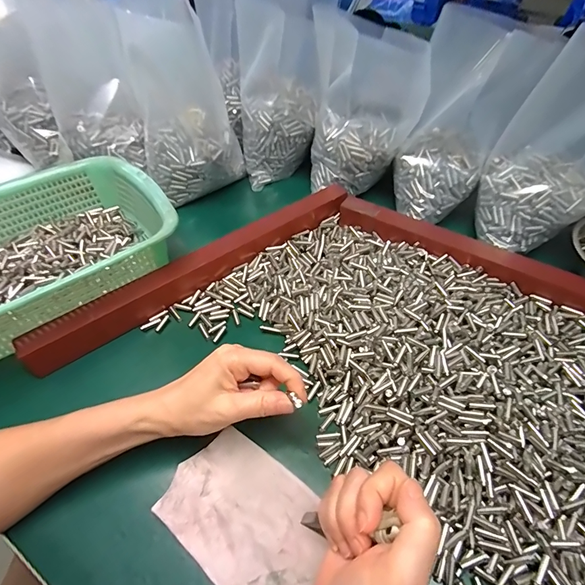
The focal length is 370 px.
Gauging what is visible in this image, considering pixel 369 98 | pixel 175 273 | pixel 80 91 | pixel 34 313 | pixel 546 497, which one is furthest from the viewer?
pixel 80 91

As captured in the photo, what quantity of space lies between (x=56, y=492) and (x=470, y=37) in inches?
21.92

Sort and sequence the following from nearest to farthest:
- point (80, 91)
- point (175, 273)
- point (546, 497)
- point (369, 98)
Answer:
point (546, 497) → point (175, 273) → point (369, 98) → point (80, 91)

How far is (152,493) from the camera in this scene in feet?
0.955

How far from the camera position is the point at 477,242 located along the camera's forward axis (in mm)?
429

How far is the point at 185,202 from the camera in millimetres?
530

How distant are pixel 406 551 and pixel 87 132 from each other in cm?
57.6

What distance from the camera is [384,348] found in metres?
0.322

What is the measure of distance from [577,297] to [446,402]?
0.664 feet

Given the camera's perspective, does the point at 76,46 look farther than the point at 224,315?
Yes

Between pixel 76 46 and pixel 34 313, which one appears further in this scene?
pixel 76 46

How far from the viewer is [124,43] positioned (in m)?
0.441

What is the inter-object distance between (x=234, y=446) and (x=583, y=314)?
0.370m

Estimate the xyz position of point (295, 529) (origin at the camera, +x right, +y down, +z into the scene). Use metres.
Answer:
(0.002, 0.176, 0.271)

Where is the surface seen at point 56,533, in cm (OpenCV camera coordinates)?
(-17.2, 17.7, 27.2)

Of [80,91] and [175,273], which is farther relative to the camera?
[80,91]

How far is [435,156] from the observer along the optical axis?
450mm

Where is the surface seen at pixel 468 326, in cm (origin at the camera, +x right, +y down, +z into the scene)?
(17.8, 3.4, 36.4)

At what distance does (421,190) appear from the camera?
45.3 centimetres

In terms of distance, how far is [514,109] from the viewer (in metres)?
0.381

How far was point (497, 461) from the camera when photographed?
0.910ft

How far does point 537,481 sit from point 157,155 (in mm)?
531

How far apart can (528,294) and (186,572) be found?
40.7cm
